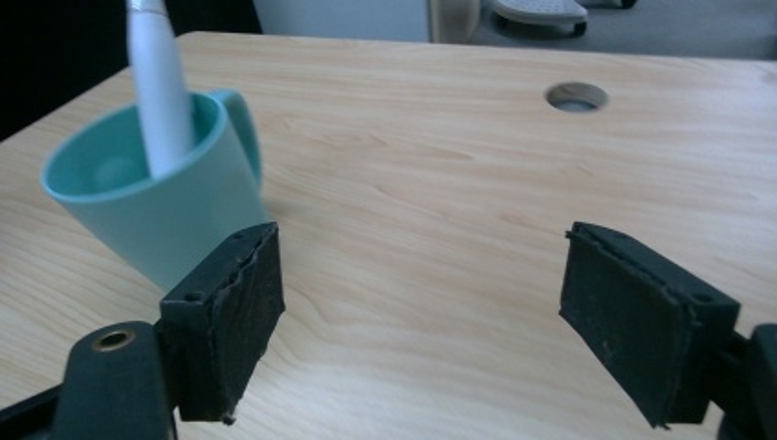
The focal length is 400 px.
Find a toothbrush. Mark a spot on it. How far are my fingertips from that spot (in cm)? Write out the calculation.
Where the fingertips would meet: at (419, 243), depth ≈ 11.2 cm
Toothbrush: at (158, 83), depth ≈ 19.8 cm
Forward = object depth - fingertip depth = 19.8 - 11.2 = 8.6 cm
Right of the fingertips ≈ -12.4 cm
Down from the fingertips ≈ -7.5 cm
Distance = √(forward² + right² + down²) = √(8.6² + (-12.4)² + (-7.5)²) = 16.9 cm
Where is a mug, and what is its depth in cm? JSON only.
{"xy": [151, 197], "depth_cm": 17.6}
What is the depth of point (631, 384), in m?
0.076
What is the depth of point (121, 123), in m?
0.221
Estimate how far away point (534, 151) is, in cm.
30.3
